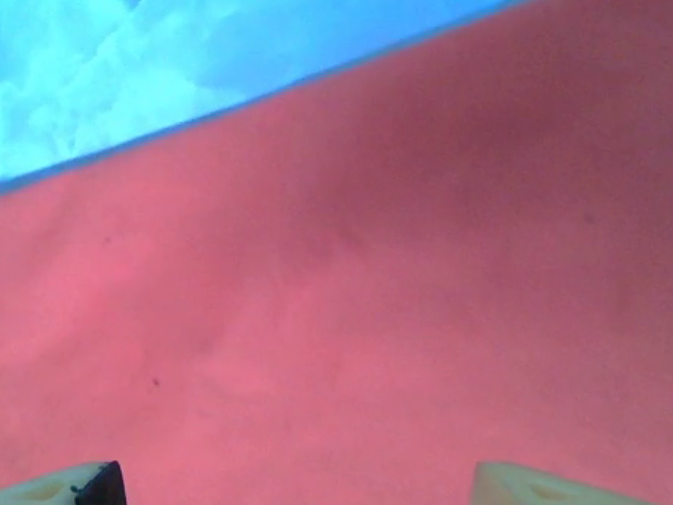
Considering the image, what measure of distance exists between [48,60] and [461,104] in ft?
0.603

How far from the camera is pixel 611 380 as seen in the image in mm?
154

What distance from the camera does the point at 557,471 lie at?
15.7cm

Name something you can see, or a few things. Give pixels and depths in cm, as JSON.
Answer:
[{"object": "cloth", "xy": [337, 340], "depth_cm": 18.5}]

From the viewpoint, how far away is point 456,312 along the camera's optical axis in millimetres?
171

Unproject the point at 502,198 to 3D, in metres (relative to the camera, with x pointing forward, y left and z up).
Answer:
(0.169, -0.047, 0.015)

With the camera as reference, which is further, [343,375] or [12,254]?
[12,254]

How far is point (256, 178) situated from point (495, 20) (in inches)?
3.51

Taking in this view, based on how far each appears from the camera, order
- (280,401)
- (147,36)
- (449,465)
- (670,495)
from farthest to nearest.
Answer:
1. (147,36)
2. (280,401)
3. (449,465)
4. (670,495)

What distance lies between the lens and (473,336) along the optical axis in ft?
0.554

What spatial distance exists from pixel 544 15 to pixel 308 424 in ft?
0.459

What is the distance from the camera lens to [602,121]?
0.161 m

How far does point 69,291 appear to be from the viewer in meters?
0.232

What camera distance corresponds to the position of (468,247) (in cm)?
17.2

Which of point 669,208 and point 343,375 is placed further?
point 343,375

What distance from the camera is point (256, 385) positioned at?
0.195 metres

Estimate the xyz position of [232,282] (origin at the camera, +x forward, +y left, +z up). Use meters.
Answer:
(0.202, 0.037, -0.011)

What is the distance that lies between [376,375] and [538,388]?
0.151ft
